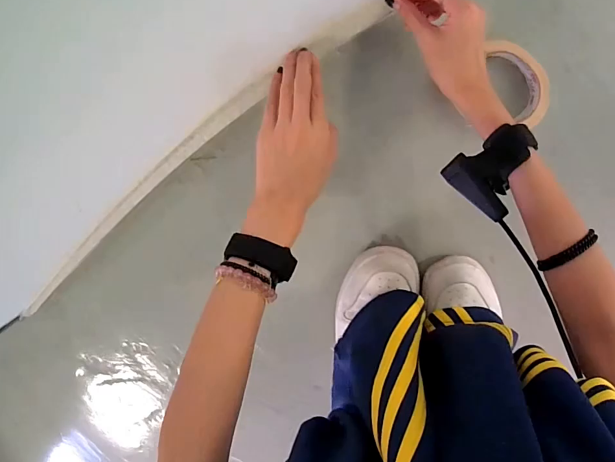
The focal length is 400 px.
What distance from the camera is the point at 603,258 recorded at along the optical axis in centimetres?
23.9

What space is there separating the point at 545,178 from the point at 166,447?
0.359m

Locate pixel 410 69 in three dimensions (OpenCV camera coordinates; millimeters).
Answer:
(107, -177, 398)

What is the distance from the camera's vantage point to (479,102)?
29.8 cm

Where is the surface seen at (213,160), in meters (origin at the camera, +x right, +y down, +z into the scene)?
(-0.114, -0.084, 0.464)

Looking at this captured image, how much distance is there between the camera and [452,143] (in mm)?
412

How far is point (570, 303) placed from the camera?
262 millimetres

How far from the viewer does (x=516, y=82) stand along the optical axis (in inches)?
15.15

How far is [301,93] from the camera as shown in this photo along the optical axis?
0.345 meters

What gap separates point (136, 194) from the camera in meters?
0.439

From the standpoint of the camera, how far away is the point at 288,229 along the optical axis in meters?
0.360

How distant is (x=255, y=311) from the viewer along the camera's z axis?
1.031ft

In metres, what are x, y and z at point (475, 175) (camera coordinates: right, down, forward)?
(0.146, -0.049, 0.324)
